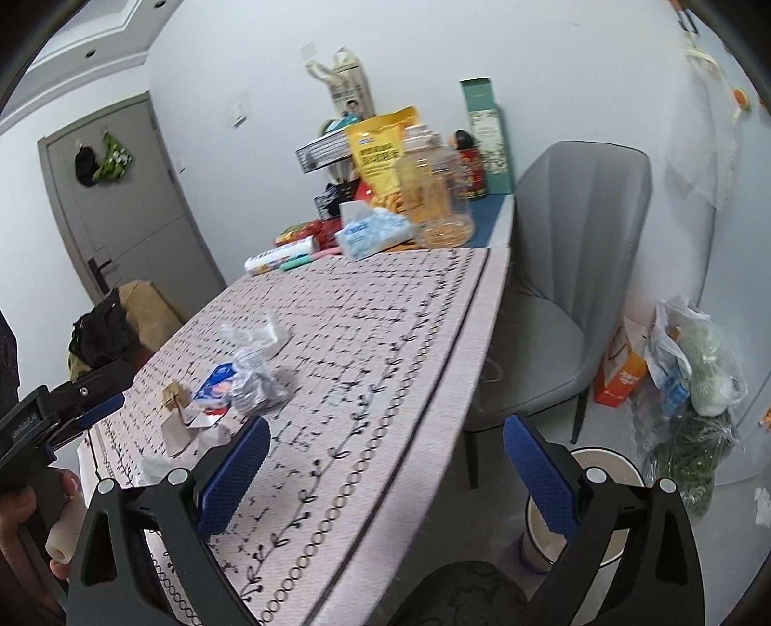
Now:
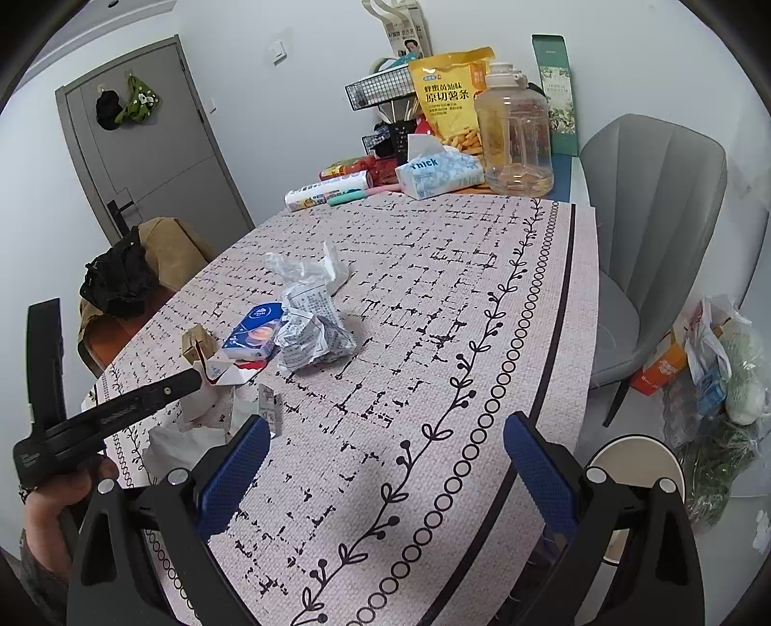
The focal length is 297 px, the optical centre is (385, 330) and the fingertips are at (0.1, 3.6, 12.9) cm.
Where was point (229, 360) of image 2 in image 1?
[200, 409]
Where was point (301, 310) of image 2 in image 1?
[244, 369]
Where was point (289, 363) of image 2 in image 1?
[239, 408]
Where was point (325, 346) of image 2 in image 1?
[262, 395]
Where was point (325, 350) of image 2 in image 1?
[263, 398]
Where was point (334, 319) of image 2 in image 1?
[267, 375]
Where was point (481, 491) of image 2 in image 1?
[366, 493]
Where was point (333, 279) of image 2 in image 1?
[275, 341]
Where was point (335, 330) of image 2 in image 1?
[269, 383]
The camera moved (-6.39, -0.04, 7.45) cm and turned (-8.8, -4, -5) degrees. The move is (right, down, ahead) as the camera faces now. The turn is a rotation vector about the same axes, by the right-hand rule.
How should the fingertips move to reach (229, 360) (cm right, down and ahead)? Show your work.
In image 1: (200, 409)
Lens distortion: too large to triangulate
Depth ≈ 29.3 cm
Right of the camera ≈ -17.1 cm
Down from the camera ≈ 3.4 cm
From the fingertips = (right, down, depth) − fingertips = (-17.1, 3.4, 29.3) − (0.1, 3.6, 12.9) = (-17.2, -0.2, 16.4) cm
Between the fingers? no
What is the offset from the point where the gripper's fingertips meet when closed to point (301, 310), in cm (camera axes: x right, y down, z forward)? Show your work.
In image 1: (244, 369)
Lens distortion: too large to triangulate
Depth ≈ 21.9 cm
Right of the camera ≈ -6.4 cm
Down from the camera ≈ -1.5 cm
From the fingertips = (right, down, depth) − fingertips = (-6.4, -1.5, 21.9) − (0.1, 3.6, 12.9) = (-6.5, -5.1, 9.0) cm
Between the fingers? no
